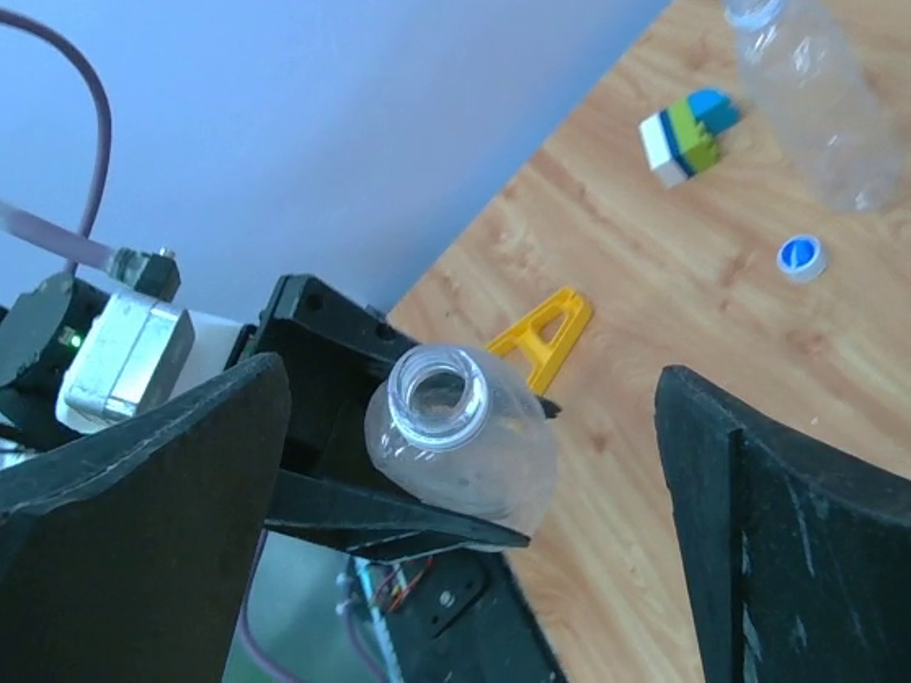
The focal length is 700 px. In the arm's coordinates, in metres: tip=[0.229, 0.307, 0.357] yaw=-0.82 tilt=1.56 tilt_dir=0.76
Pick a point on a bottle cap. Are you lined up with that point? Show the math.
Bottle cap: at (800, 254)
Where the gripper would land if lowered straight down: (905, 650)
Offset right in the image: about 0.019 m, after correcting for the viewing angle (in raw pixels, the point is left of the landing spot)
Offset up in the image: about 0.250 m
Image right, in the arm's axes = (cos(yaw), sin(yaw)) = (cos(-0.82), sin(-0.82)) = (0.682, -0.731)
Image up, in the arm's axes = (-sin(yaw), cos(yaw)) = (0.731, 0.682)
Move = offset right * image right + offset up * image up = 0.019 * (0.682, -0.731) + 0.250 * (0.731, 0.682) = (0.196, 0.157) m
Target = tip + move = (0.229, 0.307) + (0.196, 0.157) = (0.425, 0.464) m
Distance to move = sqrt(0.196^2 + 0.157^2) = 0.251 m
Lined up (within 0.02 m)? 0.251 >= 0.02, so no
